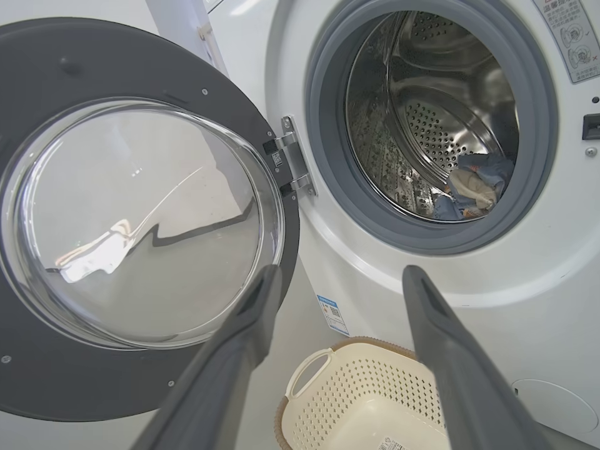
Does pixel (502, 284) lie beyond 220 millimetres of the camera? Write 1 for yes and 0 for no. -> 1
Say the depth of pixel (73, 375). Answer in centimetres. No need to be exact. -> 31 centimetres
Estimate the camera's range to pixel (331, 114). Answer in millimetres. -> 442 millimetres
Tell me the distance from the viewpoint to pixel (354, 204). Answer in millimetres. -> 462 millimetres
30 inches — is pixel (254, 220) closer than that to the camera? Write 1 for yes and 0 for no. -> 1
